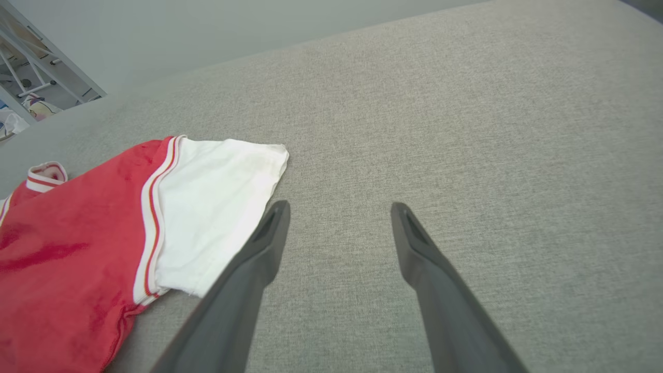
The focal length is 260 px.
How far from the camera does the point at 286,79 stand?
29.9 centimetres

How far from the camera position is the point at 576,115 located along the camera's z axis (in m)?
0.191

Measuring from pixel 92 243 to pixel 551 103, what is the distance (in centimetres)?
39.4

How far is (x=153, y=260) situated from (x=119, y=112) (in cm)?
29.1

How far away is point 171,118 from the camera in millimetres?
305

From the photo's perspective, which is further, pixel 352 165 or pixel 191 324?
pixel 352 165

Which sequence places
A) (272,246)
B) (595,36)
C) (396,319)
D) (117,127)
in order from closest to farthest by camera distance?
(272,246) → (396,319) → (595,36) → (117,127)

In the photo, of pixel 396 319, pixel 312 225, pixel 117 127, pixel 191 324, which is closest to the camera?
pixel 191 324

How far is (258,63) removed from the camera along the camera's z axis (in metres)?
0.351

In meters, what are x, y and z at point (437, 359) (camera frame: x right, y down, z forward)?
(0.027, 0.044, 0.063)

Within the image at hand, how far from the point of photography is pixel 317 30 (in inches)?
21.37

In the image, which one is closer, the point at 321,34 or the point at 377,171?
the point at 377,171

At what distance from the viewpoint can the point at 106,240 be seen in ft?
0.664

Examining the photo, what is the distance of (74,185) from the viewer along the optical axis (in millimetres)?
223

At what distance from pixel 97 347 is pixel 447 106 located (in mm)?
312

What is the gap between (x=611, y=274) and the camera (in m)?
0.132

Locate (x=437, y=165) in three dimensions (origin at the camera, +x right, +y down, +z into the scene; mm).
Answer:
(80, -15, 189)

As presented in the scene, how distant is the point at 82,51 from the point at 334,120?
2.517 feet

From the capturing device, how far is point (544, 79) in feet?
0.714

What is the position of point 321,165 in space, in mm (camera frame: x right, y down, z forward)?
(-8, -17, 211)

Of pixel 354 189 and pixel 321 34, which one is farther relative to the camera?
pixel 321 34

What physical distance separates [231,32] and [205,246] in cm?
54.4

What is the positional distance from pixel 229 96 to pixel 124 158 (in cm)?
13.0
